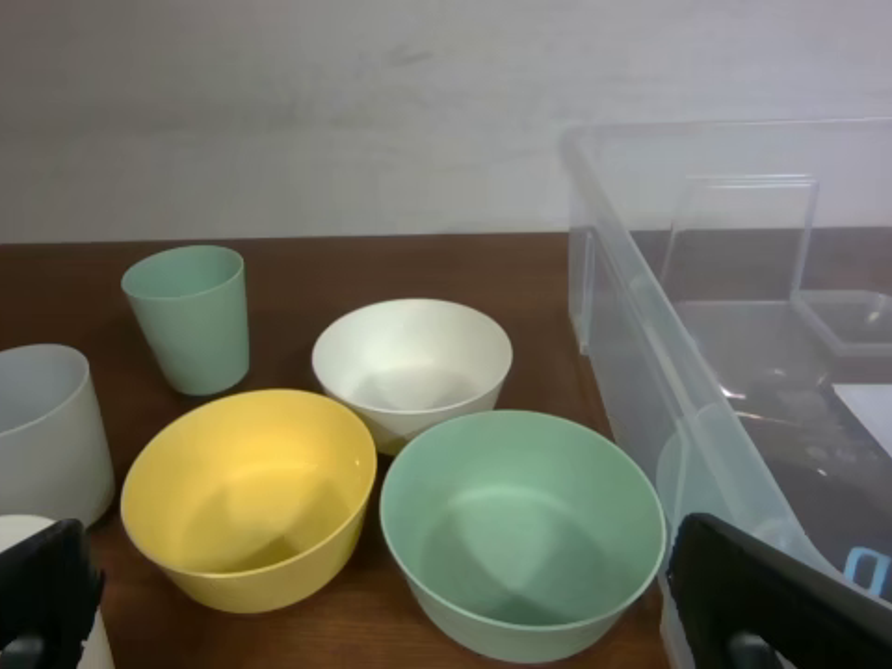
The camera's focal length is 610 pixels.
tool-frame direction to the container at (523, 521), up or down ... down
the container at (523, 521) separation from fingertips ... 22.9 centimetres
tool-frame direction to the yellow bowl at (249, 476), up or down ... down
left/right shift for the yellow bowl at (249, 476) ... left by 7.3 centimetres
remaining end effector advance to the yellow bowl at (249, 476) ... 17.9 centimetres
